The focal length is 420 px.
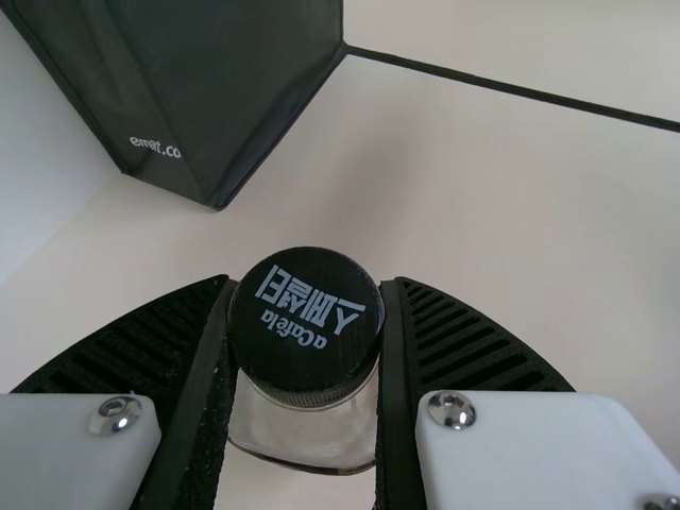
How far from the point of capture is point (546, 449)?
6.1cm

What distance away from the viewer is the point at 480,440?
0.06 meters

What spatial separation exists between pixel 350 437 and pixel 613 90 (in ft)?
1.70

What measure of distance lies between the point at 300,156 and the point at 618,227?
0.31 metres

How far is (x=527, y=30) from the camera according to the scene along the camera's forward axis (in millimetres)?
533

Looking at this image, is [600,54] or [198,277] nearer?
[198,277]

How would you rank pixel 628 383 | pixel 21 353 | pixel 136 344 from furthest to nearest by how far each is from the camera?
pixel 21 353 → pixel 628 383 → pixel 136 344

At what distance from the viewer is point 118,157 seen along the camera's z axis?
41.7 centimetres

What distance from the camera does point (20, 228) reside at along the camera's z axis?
0.37m

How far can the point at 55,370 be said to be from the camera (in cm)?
8.1

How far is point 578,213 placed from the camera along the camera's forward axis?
14.92 inches

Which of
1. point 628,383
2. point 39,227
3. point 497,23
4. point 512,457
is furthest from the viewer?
point 497,23

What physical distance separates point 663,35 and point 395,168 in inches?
15.78

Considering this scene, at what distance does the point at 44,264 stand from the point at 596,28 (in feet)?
2.26

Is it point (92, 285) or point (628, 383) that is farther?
point (92, 285)

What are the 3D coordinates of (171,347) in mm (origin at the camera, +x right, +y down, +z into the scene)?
(-37, 22, 92)

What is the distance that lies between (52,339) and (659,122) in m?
0.62

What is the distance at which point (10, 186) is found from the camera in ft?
1.15

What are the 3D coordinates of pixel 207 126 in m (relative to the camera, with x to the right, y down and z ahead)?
(-0.115, -0.105, 0.358)

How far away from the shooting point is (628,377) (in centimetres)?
30.0

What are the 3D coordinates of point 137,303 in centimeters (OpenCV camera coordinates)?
(-17.5, 4.7, 35.6)

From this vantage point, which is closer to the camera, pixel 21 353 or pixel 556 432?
pixel 556 432
